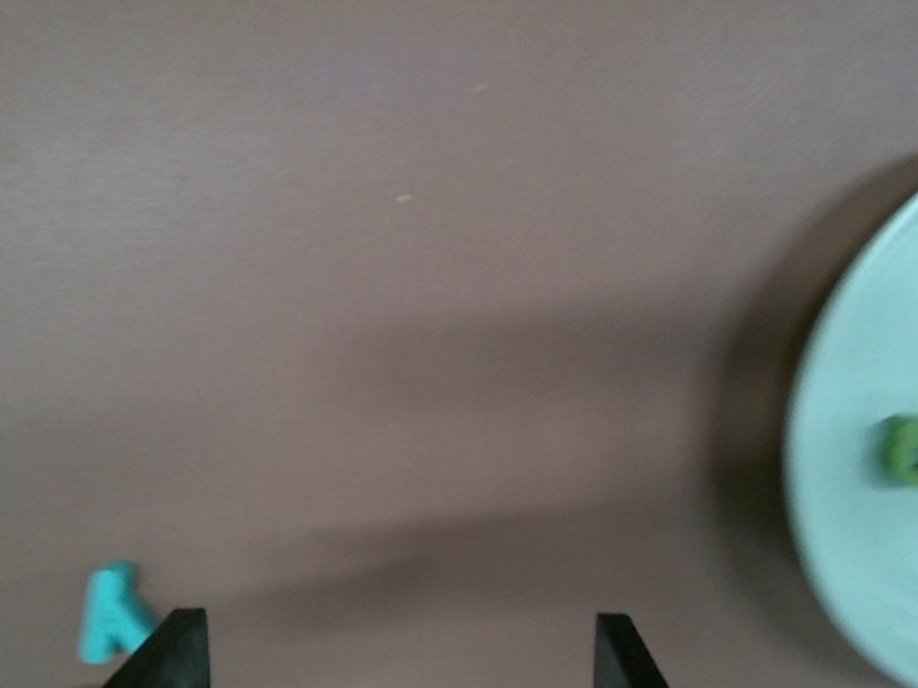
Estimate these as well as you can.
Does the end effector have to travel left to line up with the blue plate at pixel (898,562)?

no

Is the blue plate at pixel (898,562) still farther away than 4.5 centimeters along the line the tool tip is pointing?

yes

